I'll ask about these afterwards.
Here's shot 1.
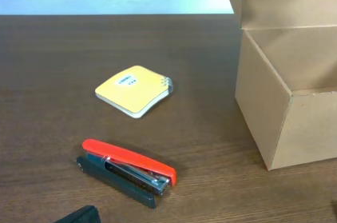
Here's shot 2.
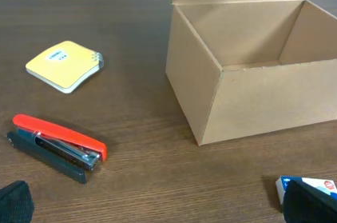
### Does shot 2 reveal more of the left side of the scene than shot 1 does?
no

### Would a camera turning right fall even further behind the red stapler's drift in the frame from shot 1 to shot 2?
yes

